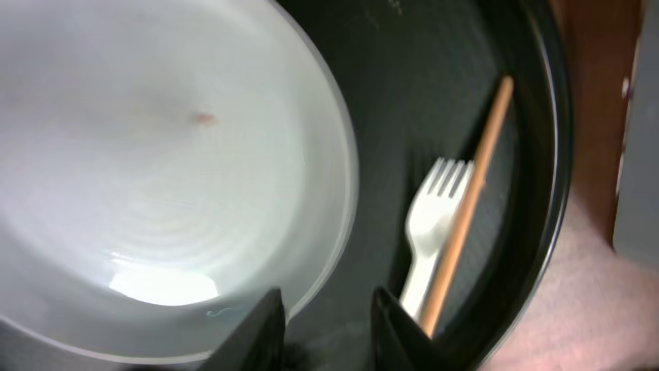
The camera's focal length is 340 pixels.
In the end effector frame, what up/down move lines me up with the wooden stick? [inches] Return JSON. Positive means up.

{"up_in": 1.5}

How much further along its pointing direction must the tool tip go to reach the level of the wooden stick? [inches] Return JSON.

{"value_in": 3.7}

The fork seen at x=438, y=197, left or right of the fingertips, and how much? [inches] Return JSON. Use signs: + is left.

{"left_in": -2.3}

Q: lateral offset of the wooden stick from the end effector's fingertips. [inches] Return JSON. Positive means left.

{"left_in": -3.3}

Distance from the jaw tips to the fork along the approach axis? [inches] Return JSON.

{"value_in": 3.5}

